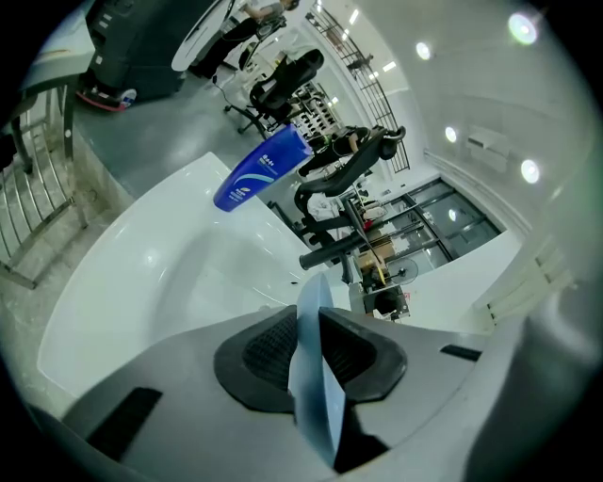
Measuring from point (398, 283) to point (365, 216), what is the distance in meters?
2.641

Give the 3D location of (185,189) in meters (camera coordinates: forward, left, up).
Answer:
(0.180, 0.189, 0.078)

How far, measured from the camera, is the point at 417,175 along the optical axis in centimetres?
453.8

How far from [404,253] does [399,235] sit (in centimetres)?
71.9

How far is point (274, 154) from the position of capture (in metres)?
0.166

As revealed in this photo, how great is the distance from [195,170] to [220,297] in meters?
0.228

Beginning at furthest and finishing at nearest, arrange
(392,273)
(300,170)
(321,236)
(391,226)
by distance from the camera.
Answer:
(391,226), (392,273), (300,170), (321,236)

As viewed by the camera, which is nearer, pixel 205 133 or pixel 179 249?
pixel 179 249

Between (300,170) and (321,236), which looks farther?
(300,170)

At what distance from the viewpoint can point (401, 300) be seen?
2.434 m

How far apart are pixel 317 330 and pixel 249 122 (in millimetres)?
2179

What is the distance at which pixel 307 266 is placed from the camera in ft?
1.286

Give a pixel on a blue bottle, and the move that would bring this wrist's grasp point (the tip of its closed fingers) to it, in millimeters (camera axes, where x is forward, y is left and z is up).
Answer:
(259,169), offset (71, 70, 149)

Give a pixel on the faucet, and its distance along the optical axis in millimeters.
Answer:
(345,239), 343 millimeters

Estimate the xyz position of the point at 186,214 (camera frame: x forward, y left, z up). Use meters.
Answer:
(0.176, 0.177, 0.037)

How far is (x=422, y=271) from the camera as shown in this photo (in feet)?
10.154

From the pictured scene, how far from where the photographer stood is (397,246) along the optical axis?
3953 mm

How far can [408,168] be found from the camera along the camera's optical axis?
4.862 m

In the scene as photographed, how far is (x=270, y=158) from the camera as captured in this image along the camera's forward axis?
169 millimetres
